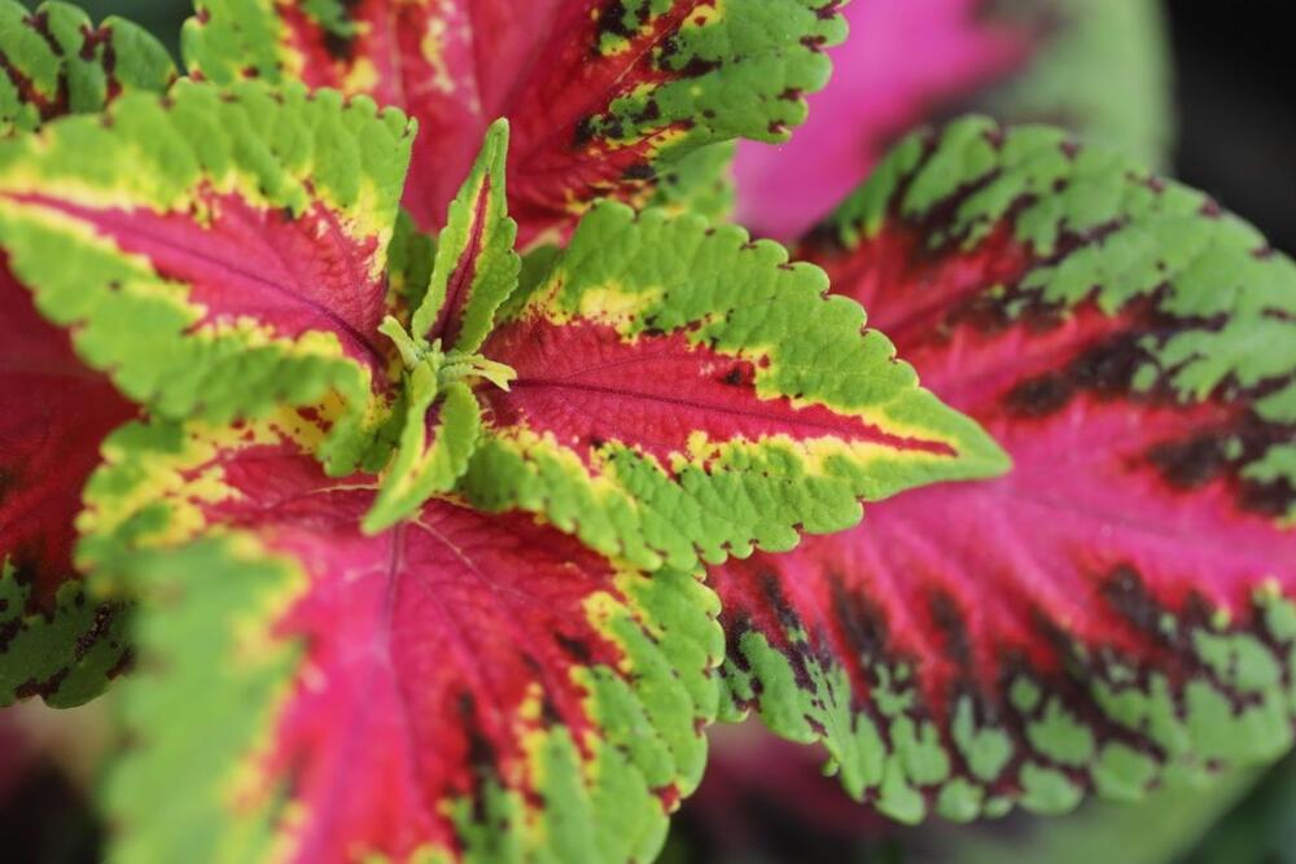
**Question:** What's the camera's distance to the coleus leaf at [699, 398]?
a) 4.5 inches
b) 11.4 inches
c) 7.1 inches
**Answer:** c

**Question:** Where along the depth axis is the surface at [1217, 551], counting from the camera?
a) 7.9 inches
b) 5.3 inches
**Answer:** a

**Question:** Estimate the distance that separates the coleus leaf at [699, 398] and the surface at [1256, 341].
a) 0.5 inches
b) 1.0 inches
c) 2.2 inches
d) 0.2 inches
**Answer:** c

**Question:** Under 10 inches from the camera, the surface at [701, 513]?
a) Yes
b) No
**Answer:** a

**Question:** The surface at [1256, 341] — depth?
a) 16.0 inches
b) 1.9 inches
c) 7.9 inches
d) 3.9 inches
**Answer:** c

